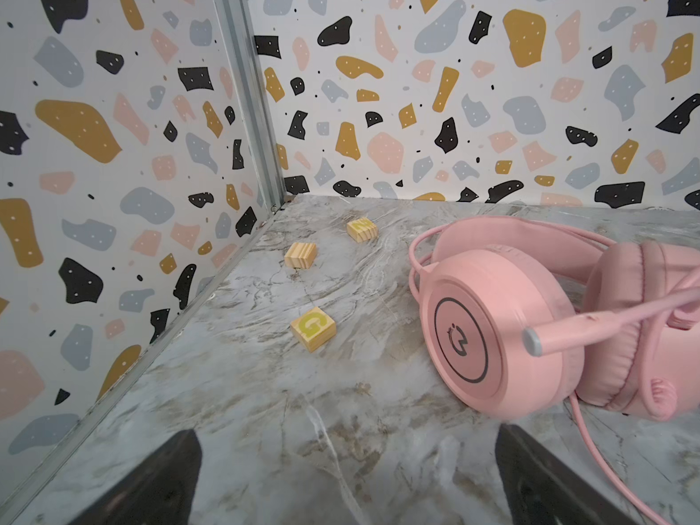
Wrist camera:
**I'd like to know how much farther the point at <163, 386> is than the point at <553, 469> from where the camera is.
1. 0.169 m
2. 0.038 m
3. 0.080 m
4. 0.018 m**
1

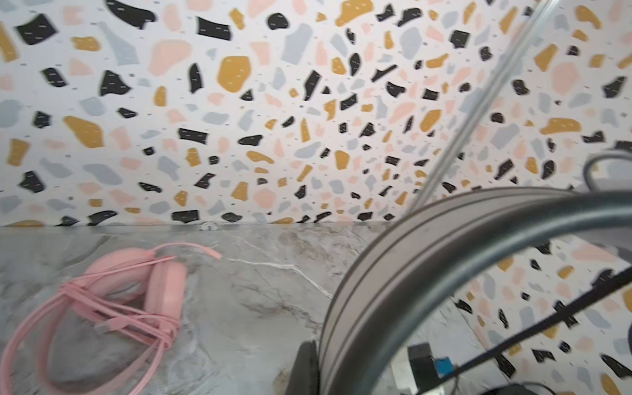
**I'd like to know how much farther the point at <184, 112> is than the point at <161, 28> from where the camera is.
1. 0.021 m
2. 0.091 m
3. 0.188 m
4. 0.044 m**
2

